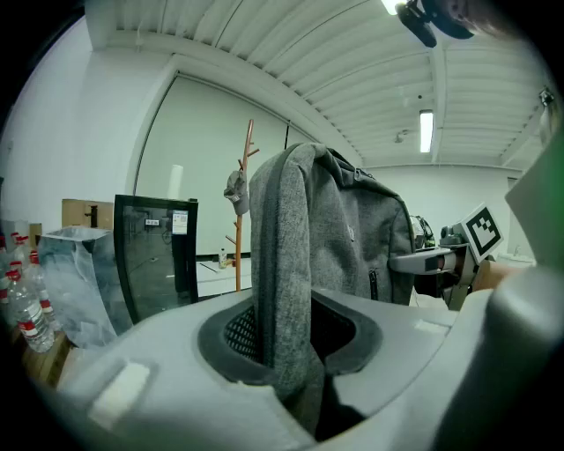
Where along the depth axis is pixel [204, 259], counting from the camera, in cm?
141.0 cm

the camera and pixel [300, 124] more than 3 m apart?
No

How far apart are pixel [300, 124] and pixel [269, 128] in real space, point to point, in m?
0.638 m

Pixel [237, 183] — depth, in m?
0.780 m

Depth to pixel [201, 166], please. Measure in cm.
123.9 cm

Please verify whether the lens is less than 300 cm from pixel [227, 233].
Yes

